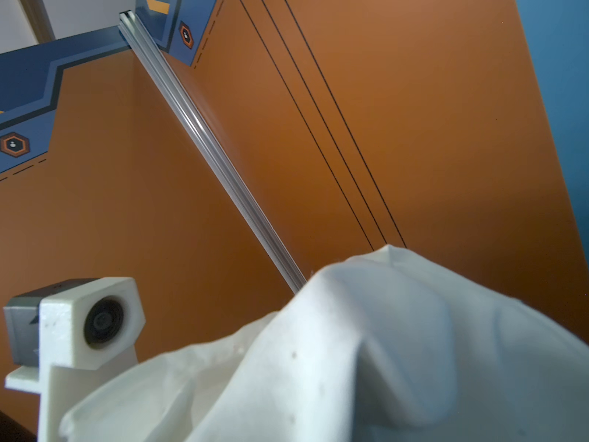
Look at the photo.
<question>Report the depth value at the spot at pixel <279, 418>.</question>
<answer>The spot at pixel <279, 418> lies at roughly 6.3 cm from the camera.</answer>
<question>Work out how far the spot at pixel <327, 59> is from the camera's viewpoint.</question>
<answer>The spot at pixel <327, 59> lies at roughly 34.2 cm from the camera.</answer>
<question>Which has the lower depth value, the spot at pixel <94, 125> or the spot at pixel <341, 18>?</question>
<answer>Comparing how far the spot at pixel <94, 125> and the spot at pixel <341, 18> are from the camera, the nearer is the spot at pixel <341, 18>.</answer>
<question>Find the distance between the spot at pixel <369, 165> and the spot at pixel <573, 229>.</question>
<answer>The actual distance between the spot at pixel <369, 165> and the spot at pixel <573, 229> is close to 23.6 cm.</answer>
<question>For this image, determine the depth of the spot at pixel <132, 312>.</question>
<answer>In this image, the depth of the spot at pixel <132, 312> is roughly 13.4 cm.</answer>
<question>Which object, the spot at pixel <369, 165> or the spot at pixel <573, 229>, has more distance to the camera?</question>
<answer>Of the spot at pixel <369, 165> and the spot at pixel <573, 229>, the one farther from the camera is the spot at pixel <369, 165>.</answer>
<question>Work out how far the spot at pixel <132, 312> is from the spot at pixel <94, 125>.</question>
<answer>The 3D distance between the spot at pixel <132, 312> and the spot at pixel <94, 125> comes to 59.5 cm.</answer>
